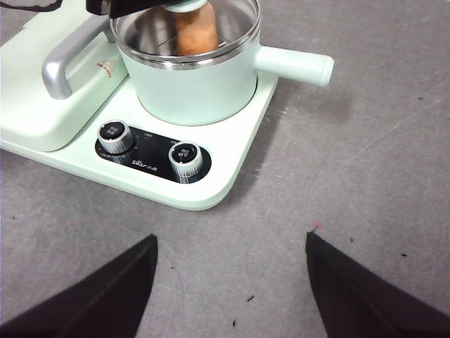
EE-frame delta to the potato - Left: 4 cm, then up: 8 cm, then forward: 26 cm.
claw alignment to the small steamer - Left: 3 cm, then up: 4 cm.
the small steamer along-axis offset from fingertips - 22 cm.
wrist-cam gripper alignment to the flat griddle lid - Left: 23 cm, then up: 2 cm.
